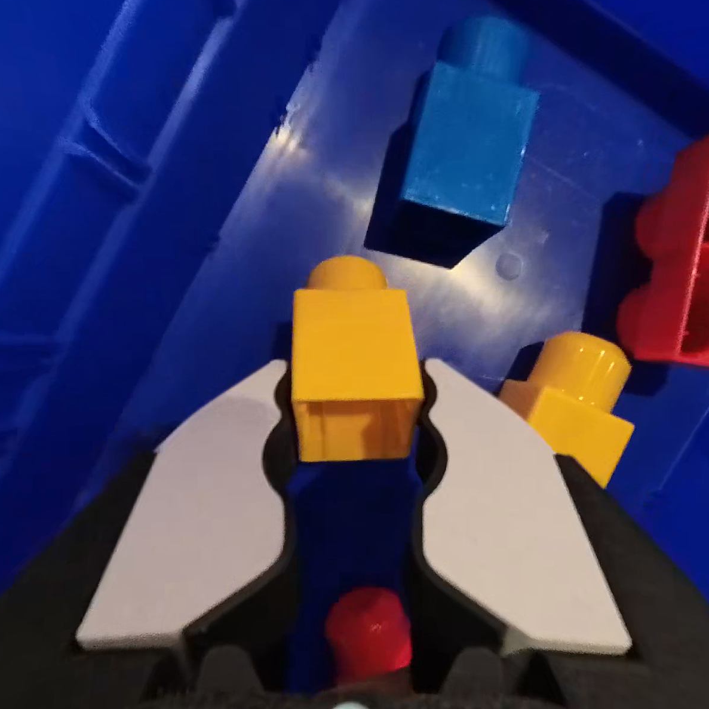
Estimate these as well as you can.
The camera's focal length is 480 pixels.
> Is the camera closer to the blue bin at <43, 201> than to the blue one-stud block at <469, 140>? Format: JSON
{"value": true}
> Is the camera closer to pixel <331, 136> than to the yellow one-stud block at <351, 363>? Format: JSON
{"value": false}
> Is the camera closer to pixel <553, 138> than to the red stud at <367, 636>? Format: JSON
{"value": false}
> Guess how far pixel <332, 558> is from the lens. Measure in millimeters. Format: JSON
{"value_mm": 168}
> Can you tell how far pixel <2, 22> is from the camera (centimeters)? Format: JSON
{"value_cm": 7.3}
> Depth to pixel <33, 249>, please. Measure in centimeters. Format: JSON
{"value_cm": 9.7}
